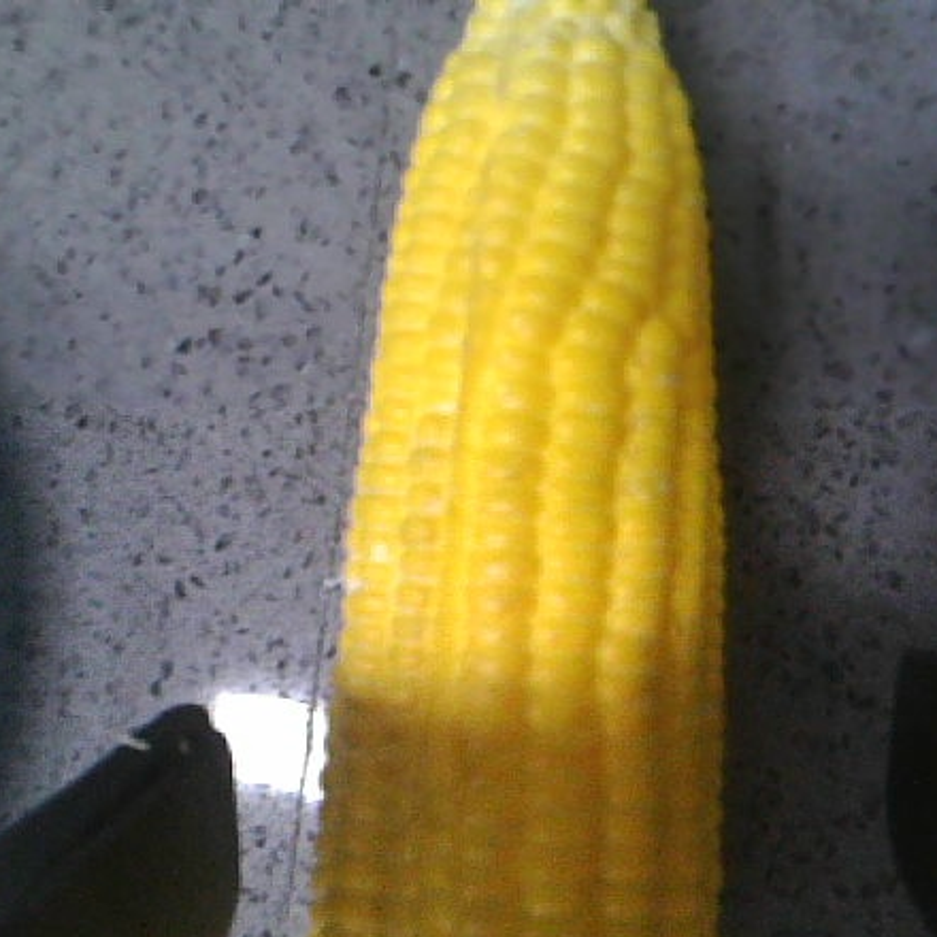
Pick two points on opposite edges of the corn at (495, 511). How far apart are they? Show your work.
Physical span ≈ 4.6 cm
Edges: (354, 505), (720, 522)
Apparent span = √((720 − 354)² + (522 − 505)²) = 366 px
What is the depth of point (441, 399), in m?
0.125
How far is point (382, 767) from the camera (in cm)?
11.9
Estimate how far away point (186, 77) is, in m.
0.187
